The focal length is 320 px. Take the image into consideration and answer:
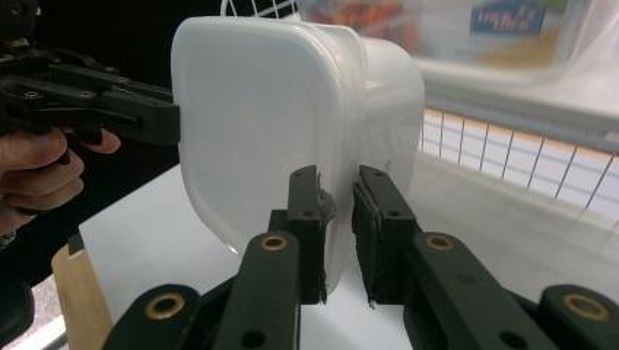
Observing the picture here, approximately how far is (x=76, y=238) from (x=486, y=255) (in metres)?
0.56

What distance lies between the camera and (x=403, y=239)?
7.4cm

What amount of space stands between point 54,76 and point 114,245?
1.014 feet

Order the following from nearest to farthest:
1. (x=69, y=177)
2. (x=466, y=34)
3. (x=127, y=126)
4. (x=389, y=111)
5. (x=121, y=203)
(x=389, y=111)
(x=466, y=34)
(x=127, y=126)
(x=69, y=177)
(x=121, y=203)

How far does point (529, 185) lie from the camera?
34.8 cm

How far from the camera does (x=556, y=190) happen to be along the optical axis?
0.34 metres

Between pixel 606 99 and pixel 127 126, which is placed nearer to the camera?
pixel 606 99

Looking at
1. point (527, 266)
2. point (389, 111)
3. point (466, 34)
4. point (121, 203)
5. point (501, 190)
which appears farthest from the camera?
point (121, 203)

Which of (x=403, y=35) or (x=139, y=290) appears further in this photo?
(x=139, y=290)

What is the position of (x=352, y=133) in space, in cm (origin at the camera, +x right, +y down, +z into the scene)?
(1.3, -1.3, 9.7)

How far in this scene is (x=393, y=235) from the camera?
0.243ft

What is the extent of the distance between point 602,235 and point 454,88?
0.24m

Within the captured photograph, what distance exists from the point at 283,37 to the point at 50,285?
1.66m

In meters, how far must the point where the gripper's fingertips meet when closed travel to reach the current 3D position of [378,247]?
0.04

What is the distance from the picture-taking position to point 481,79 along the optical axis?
0.17 meters

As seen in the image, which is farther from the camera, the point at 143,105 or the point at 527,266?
the point at 527,266

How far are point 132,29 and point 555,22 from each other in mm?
1064

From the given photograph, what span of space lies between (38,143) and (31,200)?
6.0cm

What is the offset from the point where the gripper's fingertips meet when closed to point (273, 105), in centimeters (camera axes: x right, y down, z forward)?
(-2.3, -3.4, 1.3)

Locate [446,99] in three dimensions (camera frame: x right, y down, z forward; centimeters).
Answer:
(7.7, -4.2, 17.8)

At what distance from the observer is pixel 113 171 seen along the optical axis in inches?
45.87

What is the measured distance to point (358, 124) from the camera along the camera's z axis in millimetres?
97

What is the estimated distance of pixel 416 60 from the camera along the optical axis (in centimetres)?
19.0

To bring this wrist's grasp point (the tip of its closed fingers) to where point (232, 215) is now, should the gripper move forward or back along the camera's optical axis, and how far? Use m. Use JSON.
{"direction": "forward", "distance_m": 0.076}

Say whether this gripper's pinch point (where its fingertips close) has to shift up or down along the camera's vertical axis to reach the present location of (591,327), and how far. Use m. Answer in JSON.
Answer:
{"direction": "down", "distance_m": 0.017}

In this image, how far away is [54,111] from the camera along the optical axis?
174 mm

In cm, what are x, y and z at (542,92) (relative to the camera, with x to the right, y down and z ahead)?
(10.8, -3.8, 14.6)
